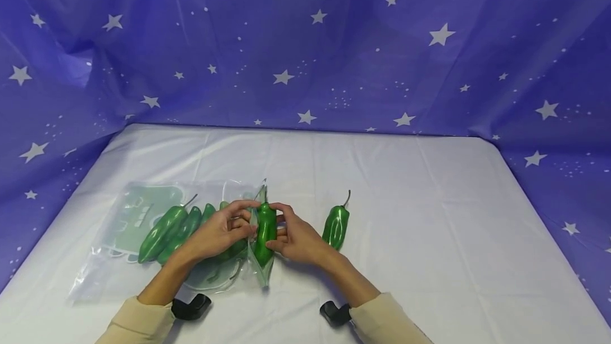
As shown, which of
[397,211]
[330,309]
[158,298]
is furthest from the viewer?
[397,211]

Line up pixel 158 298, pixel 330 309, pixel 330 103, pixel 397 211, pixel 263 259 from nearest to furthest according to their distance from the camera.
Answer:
1. pixel 158 298
2. pixel 330 309
3. pixel 263 259
4. pixel 397 211
5. pixel 330 103

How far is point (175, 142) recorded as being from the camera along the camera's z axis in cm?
65.9

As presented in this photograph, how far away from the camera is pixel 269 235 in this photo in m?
0.470

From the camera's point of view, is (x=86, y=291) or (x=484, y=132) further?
(x=484, y=132)

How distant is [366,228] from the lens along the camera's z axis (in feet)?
1.761

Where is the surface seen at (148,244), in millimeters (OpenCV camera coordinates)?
(-278, 143, 458)

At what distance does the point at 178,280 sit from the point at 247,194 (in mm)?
233

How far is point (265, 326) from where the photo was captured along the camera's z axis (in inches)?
16.13

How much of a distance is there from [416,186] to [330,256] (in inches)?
12.91

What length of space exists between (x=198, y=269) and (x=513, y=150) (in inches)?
30.05

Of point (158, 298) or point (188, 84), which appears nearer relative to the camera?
point (158, 298)

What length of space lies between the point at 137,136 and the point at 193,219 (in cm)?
33.2

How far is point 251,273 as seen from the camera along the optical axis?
0.453 m

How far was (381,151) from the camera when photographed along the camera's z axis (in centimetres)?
68.8

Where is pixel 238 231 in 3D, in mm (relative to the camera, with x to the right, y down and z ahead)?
(-103, 102, 402)

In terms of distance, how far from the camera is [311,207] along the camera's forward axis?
564 mm

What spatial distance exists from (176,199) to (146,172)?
125 millimetres

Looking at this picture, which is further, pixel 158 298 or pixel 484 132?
pixel 484 132

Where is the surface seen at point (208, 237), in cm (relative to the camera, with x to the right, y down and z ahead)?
(-14.4, 10.9, 38.7)

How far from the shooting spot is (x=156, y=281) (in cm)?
35.0

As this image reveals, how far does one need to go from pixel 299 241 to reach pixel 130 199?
1.227 feet

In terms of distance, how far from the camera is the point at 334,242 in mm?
481
